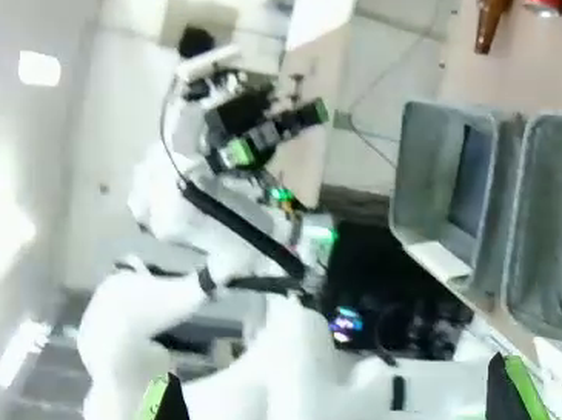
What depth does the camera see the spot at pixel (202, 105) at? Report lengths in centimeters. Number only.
68.3
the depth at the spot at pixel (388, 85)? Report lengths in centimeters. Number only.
190.6
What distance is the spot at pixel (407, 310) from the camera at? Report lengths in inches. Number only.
99.6
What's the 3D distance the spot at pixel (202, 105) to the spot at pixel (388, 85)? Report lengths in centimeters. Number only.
134.6
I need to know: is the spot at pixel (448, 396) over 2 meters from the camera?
no
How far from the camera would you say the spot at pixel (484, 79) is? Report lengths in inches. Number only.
33.5
